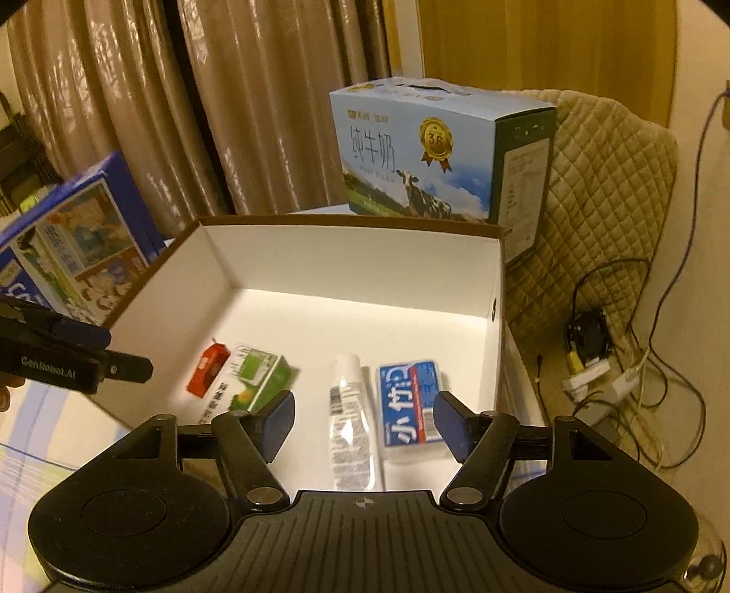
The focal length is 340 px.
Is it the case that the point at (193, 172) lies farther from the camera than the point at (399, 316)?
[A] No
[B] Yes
[B] Yes
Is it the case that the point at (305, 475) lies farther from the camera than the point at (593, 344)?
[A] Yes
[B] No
[B] No
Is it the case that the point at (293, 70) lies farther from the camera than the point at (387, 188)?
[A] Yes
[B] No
[A] Yes
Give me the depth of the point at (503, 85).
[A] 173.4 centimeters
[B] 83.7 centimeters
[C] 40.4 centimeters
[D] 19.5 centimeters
[C] 40.4 centimeters
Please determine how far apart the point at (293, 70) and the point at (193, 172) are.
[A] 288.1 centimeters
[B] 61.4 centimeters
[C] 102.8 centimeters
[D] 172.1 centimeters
[B] 61.4 centimeters
